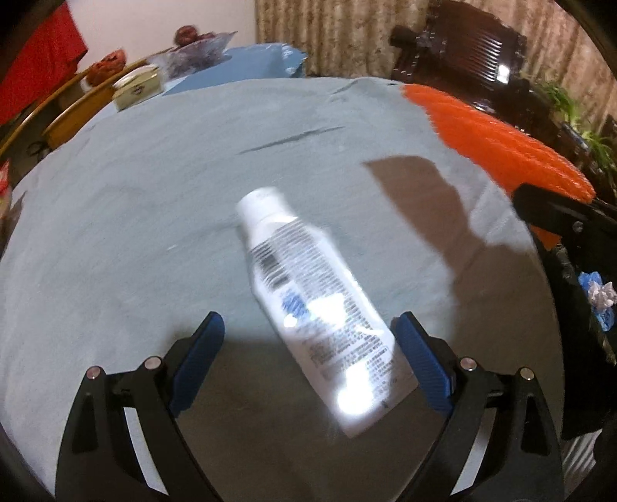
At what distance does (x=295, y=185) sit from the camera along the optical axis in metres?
0.166

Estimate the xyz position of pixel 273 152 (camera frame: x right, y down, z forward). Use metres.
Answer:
(-0.032, -0.086, 0.189)

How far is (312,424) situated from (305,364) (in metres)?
0.030

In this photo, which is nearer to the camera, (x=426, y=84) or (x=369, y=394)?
(x=369, y=394)

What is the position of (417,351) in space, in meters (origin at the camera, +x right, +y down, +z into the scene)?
(0.044, 0.040, 0.085)

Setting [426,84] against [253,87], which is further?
[426,84]

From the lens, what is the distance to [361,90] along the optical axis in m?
0.264

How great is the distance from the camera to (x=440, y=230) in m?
0.144

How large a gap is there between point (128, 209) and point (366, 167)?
20.8 centimetres

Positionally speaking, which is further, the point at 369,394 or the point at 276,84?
the point at 276,84

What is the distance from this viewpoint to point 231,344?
0.356ft

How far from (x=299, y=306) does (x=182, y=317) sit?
67 millimetres

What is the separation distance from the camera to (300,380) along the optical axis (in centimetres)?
10.0

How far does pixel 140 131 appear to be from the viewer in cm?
24.3

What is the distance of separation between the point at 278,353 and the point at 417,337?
6.4 centimetres

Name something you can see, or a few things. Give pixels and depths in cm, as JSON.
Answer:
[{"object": "white squeeze tube", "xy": [316, 305], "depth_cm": 11.0}, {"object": "grey tablecloth", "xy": [154, 201], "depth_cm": 16.3}]

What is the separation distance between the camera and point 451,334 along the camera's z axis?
107mm

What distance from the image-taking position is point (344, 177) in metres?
0.170
